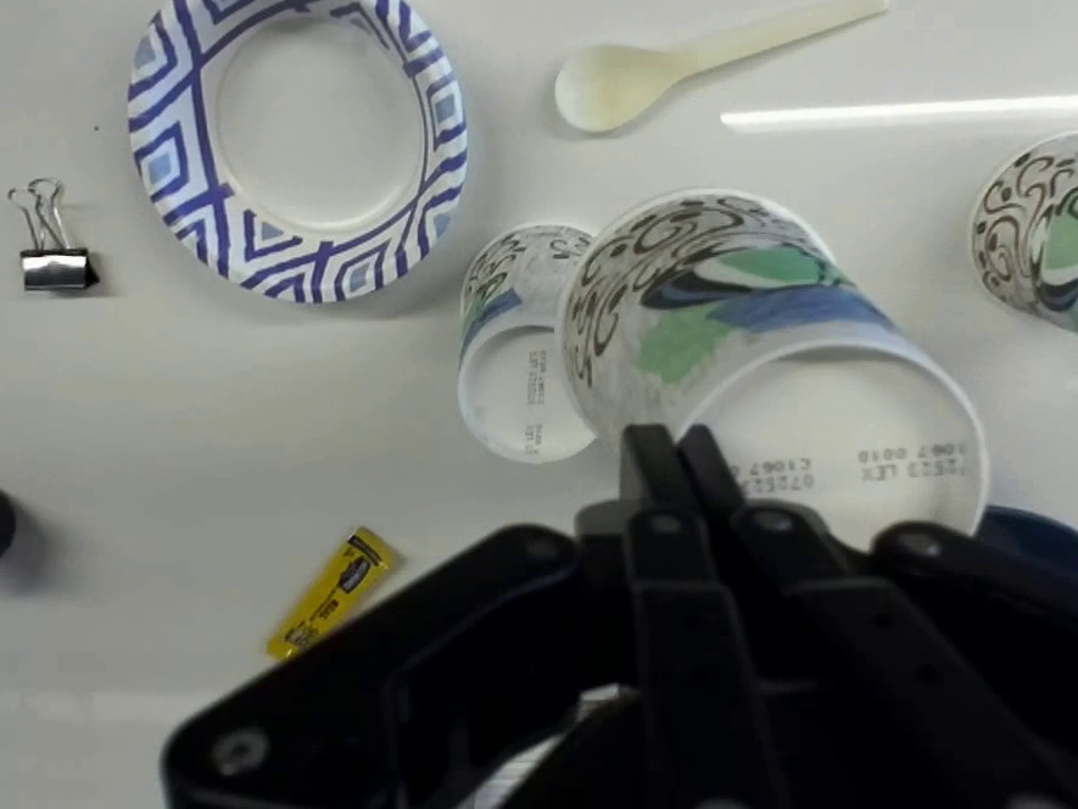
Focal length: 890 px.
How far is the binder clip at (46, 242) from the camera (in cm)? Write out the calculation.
True size ≈ 5.5 cm
Opposite edges: (26, 187), (64, 290)
Size in pixels = sqrt((64 - 26)^2 + (290 - 187)^2) = 110 px
Depth = focal length * true size / size in pixels = 890 * 5.5 / 110 = 44.5 cm
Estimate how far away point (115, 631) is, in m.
0.556
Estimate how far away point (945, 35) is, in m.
0.387
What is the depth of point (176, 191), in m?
0.409
